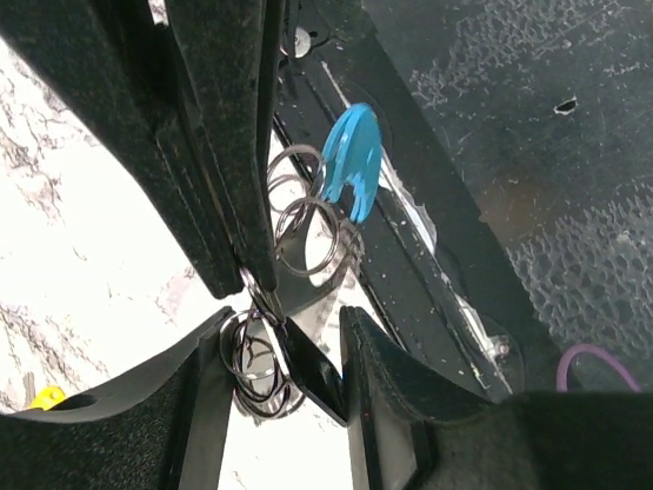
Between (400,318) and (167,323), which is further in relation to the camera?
(400,318)

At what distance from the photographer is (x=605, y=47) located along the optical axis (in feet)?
1.56

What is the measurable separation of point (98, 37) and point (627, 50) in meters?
0.56

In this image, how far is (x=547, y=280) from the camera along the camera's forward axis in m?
0.43

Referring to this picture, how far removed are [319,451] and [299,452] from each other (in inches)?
0.67

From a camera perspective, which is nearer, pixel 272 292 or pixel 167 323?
pixel 272 292

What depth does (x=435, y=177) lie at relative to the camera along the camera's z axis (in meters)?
0.43

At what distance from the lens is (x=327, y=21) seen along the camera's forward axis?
1.429 feet

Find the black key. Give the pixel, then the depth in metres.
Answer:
[311, 377], 0.128 metres

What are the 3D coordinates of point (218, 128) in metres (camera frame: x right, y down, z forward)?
(-0.018, -0.020, 0.078)

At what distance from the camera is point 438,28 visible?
0.45 meters

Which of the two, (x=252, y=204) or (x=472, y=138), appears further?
(x=472, y=138)

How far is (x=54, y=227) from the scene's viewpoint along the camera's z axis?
0.38 m

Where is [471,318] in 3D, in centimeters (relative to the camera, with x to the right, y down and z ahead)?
(13.0, 6.6, 41.6)

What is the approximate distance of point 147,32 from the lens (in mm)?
72

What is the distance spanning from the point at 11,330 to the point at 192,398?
0.36 meters

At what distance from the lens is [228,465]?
371 millimetres

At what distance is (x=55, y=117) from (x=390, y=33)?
0.31 metres
